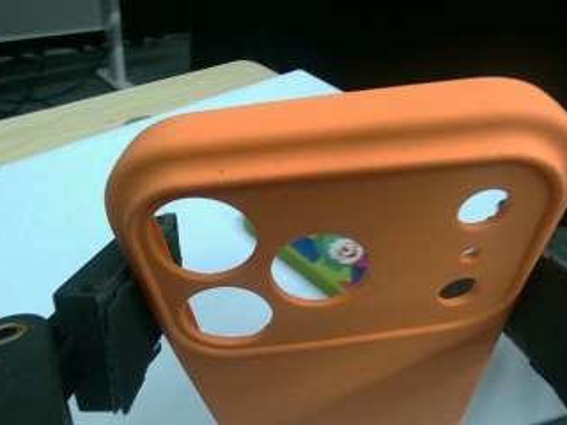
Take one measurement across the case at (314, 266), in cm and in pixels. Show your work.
Real span ~ 7.1 cm
Edge pixels: (143, 284), (546, 243)
Span in the image = sqrt((546 - 143)**2 + (284 - 243)**2) = 405 px
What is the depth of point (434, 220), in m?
0.061
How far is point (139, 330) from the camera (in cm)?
7.5
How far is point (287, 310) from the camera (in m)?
0.073
